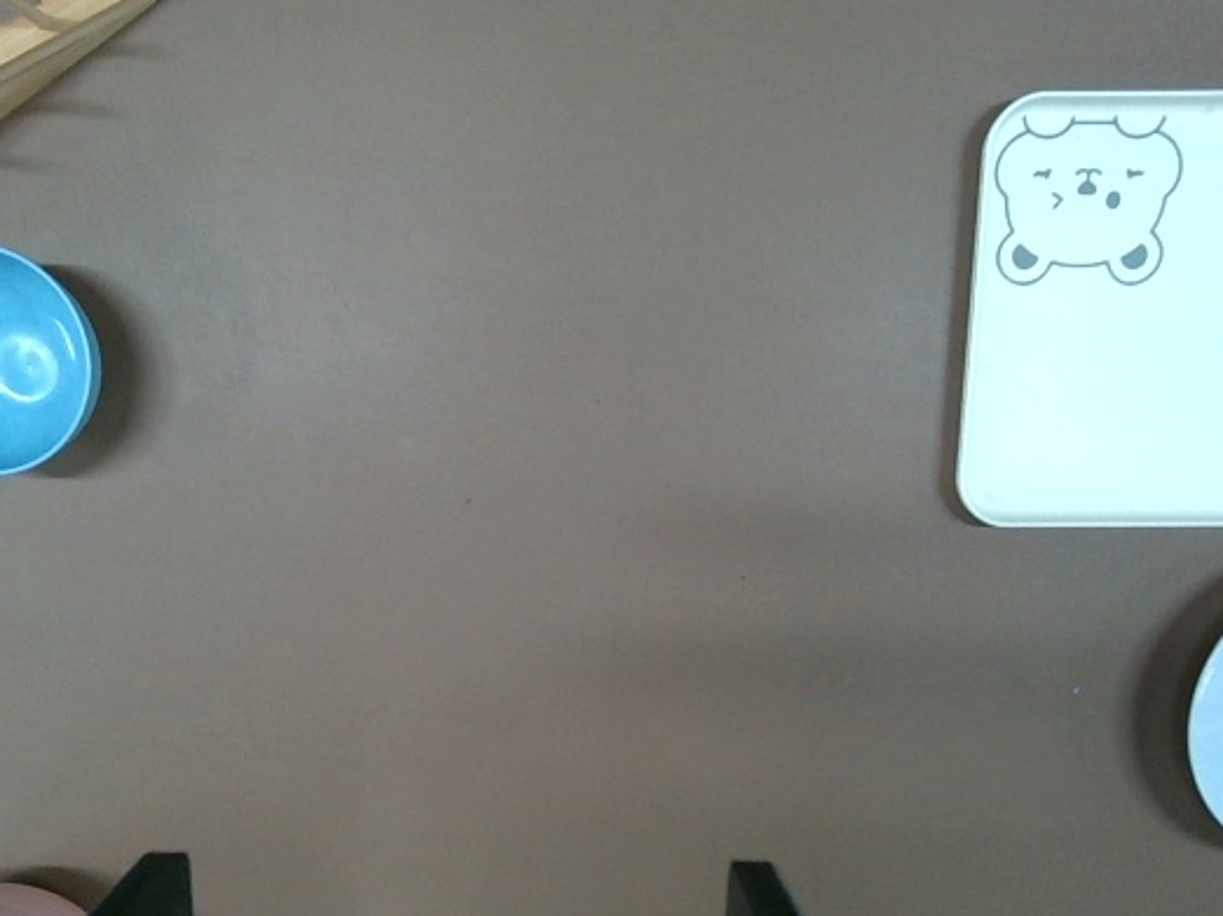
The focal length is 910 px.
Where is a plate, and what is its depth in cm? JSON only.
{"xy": [1111, 366], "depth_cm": 58.4}
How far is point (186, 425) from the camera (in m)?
0.591
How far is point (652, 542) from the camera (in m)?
0.604
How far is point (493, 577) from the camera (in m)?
0.608
